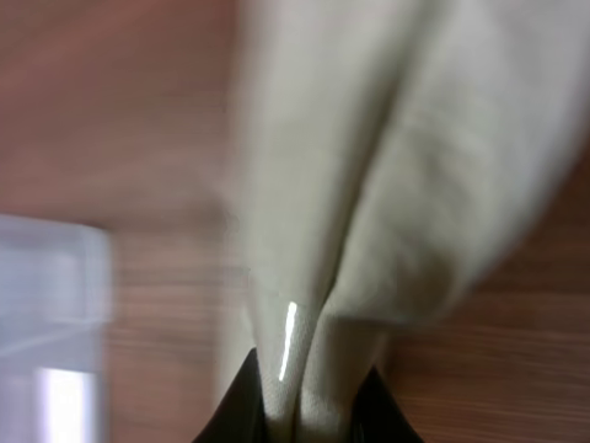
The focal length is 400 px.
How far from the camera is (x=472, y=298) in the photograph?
17.1cm

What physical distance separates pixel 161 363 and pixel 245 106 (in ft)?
0.566

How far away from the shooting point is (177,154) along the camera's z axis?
260 mm

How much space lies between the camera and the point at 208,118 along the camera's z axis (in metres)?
0.247

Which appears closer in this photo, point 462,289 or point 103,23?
point 462,289

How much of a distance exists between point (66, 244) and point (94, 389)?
11.0 centimetres

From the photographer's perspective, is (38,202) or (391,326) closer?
(391,326)

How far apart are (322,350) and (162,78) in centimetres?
23.7

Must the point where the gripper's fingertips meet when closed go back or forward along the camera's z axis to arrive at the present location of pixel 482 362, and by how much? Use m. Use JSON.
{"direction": "forward", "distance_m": 0.073}

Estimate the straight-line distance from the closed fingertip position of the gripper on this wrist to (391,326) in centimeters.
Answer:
9.8

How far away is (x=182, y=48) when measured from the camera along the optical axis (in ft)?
0.850

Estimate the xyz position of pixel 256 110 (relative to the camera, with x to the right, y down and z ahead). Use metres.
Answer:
(-0.021, -0.062, 0.222)

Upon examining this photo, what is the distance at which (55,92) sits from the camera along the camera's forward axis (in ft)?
1.072

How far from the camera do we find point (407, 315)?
180mm

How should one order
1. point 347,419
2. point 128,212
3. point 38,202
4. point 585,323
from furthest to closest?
point 38,202, point 128,212, point 585,323, point 347,419

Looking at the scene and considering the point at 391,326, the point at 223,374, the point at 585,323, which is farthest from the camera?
the point at 223,374

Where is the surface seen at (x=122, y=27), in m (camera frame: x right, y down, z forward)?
(-0.123, -0.138, 0.288)

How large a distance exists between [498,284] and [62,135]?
32.6cm

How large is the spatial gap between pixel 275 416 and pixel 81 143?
0.308m

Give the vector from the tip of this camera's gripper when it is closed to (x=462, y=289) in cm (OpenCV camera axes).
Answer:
(6.9, -0.5, 7.6)

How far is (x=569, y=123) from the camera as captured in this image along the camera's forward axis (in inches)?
5.89

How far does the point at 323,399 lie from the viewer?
0.218ft

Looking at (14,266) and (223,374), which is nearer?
(223,374)

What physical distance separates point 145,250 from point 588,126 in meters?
0.254

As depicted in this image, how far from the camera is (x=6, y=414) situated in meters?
0.348

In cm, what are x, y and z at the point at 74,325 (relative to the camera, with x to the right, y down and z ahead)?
(-16.6, 7.8, 30.8)

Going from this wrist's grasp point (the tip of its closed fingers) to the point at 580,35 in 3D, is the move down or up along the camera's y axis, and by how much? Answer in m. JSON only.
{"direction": "up", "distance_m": 0.107}
